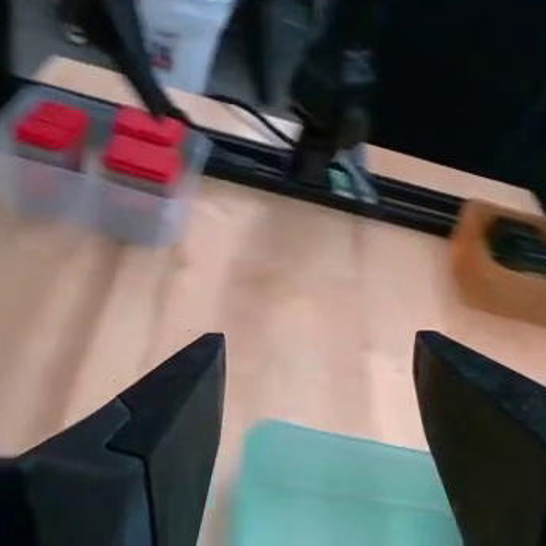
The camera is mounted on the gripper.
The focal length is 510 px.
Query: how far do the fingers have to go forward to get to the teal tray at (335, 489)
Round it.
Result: Roughly 19 centimetres.
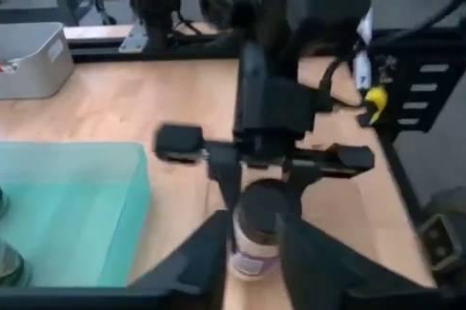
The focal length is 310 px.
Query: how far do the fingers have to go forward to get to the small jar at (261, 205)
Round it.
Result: Roughly 11 centimetres.
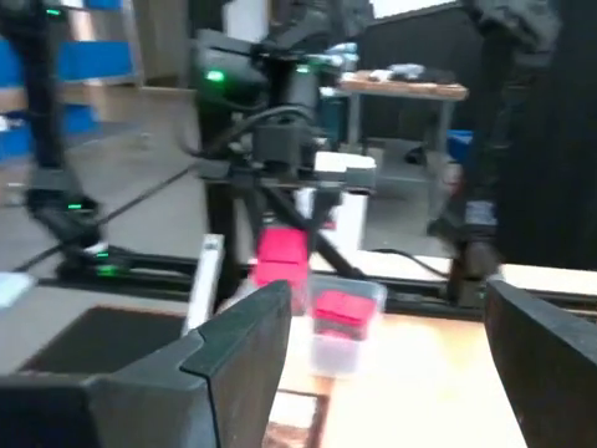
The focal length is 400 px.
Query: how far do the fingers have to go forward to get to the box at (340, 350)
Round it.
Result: Roughly 28 centimetres.
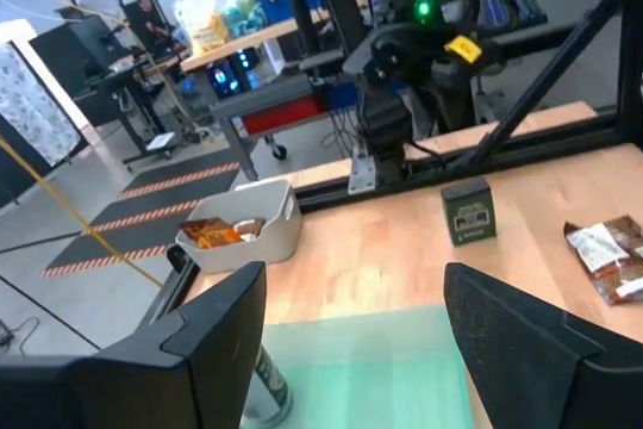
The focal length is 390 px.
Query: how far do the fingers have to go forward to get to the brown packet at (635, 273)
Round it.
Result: Roughly 25 centimetres.
